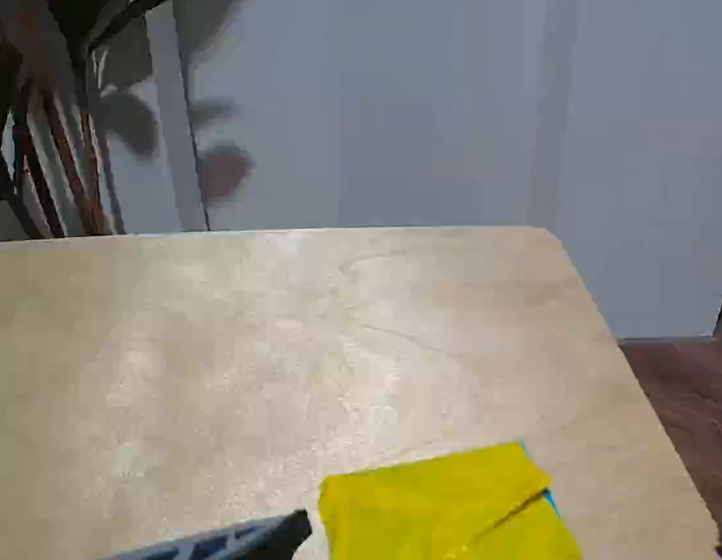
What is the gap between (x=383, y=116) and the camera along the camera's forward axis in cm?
147.8

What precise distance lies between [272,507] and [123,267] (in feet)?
0.601

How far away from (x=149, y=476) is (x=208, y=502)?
2.4 centimetres

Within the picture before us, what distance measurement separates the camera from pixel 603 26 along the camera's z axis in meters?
1.183

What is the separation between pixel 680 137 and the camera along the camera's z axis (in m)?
1.279

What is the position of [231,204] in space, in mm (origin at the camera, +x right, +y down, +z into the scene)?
(-309, -180, 1594)

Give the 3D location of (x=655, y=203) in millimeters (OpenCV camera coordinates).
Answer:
(655, -189, 1353)

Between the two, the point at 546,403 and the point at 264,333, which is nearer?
the point at 546,403

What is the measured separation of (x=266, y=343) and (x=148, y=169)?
3.856ft

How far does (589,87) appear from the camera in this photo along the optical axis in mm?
1239

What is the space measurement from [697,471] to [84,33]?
4.559ft

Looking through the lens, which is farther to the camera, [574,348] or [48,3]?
[48,3]

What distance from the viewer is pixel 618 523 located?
0.174 meters

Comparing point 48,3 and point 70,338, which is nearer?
point 70,338

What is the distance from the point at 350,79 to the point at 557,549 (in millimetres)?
1430

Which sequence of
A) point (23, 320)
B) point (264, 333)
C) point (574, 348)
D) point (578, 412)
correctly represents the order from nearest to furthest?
point (578, 412), point (574, 348), point (264, 333), point (23, 320)

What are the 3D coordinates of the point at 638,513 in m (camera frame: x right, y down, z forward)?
(0.084, 0.072, 0.177)

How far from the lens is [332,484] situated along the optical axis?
4.91 inches

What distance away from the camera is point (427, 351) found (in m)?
0.260

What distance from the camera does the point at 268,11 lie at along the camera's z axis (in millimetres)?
1383

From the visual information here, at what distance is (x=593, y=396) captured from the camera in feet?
0.744

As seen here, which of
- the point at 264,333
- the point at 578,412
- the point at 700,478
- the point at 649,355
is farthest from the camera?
the point at 649,355

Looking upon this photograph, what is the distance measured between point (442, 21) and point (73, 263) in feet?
3.963
